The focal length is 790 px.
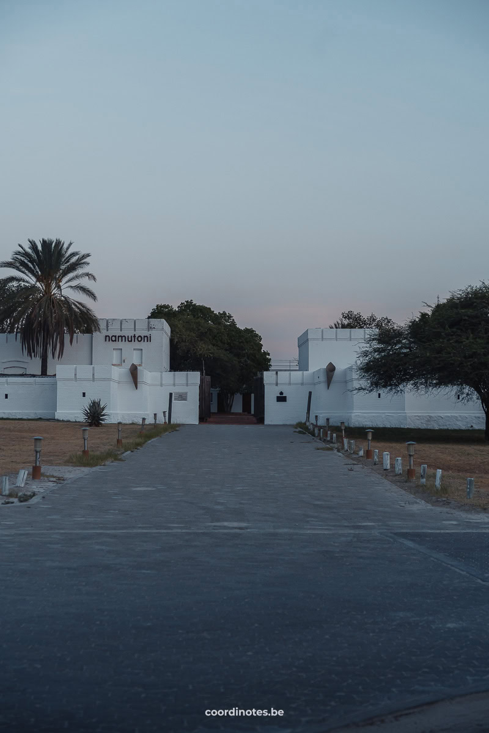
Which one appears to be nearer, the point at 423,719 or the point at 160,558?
the point at 423,719

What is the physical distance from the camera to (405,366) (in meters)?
36.2

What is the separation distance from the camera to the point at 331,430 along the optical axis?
42062 mm

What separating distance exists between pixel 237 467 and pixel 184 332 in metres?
49.5

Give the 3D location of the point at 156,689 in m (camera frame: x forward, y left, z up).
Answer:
(4.61, 0.51, -1.90)

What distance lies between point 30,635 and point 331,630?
221 centimetres

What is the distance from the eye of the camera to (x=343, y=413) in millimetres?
47156

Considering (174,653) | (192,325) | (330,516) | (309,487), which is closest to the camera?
(174,653)

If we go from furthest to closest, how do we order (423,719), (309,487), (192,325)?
(192,325)
(309,487)
(423,719)

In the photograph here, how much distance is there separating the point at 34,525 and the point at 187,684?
7381mm

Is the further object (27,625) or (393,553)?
(393,553)

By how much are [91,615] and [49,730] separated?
220 cm

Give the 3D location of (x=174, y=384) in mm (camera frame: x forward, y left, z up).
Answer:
(51844, 4618, -1190)

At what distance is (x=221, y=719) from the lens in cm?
423

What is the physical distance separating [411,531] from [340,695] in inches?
273

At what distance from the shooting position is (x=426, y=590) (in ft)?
23.8

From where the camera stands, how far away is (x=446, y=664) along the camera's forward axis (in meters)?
5.12

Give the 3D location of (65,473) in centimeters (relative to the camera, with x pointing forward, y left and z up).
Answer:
(1980, 450, -270)

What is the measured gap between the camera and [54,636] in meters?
5.64

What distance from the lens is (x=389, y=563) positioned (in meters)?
8.62

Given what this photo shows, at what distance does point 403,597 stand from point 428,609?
0.44 m

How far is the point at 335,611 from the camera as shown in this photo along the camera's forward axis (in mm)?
6418

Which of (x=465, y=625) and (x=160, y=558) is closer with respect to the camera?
(x=465, y=625)
